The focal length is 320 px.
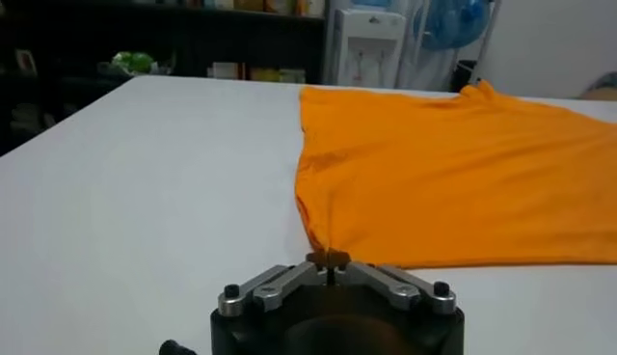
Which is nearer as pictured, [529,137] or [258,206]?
[258,206]

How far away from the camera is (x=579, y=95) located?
6.568 ft

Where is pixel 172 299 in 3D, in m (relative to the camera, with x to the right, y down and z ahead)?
(-0.085, 0.072, 0.197)

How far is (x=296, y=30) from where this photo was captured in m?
1.756

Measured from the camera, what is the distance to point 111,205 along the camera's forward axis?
0.270 meters

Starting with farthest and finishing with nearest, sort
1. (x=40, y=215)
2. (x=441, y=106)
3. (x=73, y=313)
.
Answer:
(x=441, y=106), (x=40, y=215), (x=73, y=313)

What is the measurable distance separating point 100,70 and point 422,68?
1.786 metres

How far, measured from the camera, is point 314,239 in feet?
0.802

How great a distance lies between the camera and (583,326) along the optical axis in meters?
0.198

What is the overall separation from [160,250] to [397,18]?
1.512 m

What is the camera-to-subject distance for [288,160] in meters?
0.358

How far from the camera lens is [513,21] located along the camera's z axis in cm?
177.8

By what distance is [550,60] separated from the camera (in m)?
1.894

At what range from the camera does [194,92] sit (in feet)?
1.784

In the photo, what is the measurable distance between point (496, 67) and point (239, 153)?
6.796 ft

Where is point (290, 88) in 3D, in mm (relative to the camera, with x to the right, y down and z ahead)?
(-34, -177, 599)

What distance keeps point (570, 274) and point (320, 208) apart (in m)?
0.195

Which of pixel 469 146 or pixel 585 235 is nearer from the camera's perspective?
pixel 585 235

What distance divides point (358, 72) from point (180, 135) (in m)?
1.314

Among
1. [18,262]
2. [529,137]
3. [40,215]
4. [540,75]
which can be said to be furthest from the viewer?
[540,75]

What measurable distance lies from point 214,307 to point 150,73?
1.712 metres

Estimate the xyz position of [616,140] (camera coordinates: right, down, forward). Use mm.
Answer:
(465, -64, 477)
